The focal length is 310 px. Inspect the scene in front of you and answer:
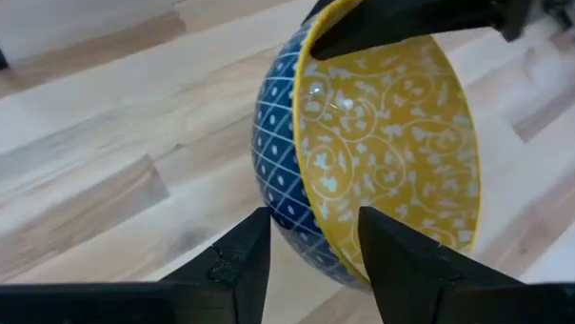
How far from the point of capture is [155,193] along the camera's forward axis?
242mm

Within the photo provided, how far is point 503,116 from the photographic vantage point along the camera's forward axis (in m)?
0.298

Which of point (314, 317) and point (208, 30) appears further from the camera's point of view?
point (208, 30)

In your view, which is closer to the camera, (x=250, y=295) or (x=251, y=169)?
(x=250, y=295)

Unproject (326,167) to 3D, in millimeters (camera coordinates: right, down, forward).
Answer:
(19, 3, 149)

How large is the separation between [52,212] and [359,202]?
0.227m

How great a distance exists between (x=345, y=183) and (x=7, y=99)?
0.919 ft

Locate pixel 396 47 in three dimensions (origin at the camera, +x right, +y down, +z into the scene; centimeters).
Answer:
(5.4, -5.7, 15.5)

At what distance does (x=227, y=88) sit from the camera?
0.903ft

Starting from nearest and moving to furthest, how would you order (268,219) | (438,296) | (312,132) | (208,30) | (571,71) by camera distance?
(438,296)
(268,219)
(312,132)
(208,30)
(571,71)

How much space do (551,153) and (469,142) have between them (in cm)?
21.3

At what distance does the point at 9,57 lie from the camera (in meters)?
0.259

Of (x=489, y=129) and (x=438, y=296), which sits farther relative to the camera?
(x=489, y=129)

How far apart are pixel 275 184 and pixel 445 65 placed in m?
0.115

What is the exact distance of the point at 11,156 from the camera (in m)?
0.236

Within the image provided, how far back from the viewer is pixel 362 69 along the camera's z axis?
157mm

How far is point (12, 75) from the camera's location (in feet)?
0.834

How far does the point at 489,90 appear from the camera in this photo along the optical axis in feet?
1.001

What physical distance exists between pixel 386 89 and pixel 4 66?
30.5 centimetres

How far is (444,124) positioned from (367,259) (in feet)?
0.319

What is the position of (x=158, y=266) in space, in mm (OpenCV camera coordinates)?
(-97, 78, 228)

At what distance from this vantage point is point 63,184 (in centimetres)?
23.5

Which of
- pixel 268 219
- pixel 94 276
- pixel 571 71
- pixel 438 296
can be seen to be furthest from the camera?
pixel 571 71
